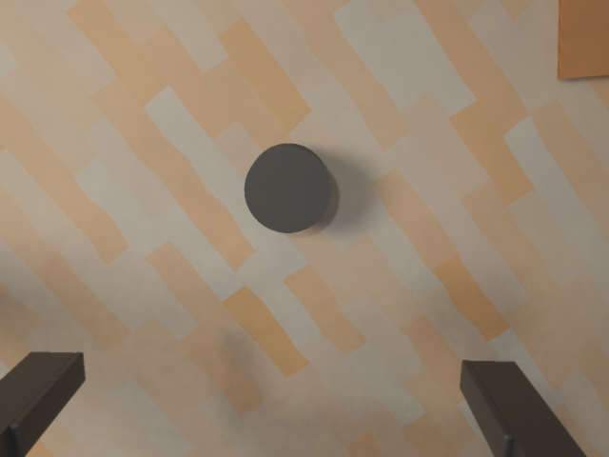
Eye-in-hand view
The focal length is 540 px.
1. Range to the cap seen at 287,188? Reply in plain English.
It's 286 mm away.
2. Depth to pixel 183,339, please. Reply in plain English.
334 mm.
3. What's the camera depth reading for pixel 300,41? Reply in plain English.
Depth: 295 mm.
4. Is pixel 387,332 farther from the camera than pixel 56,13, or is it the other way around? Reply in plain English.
Pixel 387,332 sits farther back.
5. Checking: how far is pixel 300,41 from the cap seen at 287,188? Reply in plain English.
Approximately 82 mm.
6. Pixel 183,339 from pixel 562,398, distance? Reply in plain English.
I'd say 243 mm.
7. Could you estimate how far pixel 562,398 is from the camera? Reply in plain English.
About 346 mm from the camera.
